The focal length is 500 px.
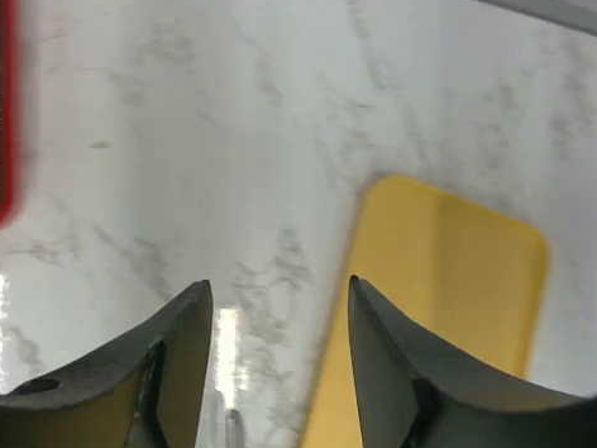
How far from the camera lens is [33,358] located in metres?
0.31

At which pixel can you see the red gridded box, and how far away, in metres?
[5,66], 0.273 metres

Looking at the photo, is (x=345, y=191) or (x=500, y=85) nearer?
(x=345, y=191)

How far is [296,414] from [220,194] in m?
0.18

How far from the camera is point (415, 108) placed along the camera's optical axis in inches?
17.24

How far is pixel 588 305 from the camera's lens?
535 mm

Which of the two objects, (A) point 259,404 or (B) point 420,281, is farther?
(B) point 420,281

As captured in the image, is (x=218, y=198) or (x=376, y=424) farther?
(x=218, y=198)

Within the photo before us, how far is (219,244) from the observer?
366 mm

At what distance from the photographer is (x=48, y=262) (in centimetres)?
31.8

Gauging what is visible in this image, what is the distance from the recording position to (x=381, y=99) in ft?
1.39

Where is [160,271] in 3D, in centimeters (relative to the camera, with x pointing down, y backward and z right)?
(3.4, -34.8, -9.8)

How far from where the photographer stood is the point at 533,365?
501mm

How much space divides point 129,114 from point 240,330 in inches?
6.92

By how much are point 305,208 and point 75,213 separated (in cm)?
16.9

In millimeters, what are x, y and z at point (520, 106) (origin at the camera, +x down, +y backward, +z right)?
(-114, -490, 216)

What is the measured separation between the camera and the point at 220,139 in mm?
365

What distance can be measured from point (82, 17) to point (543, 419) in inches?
14.24
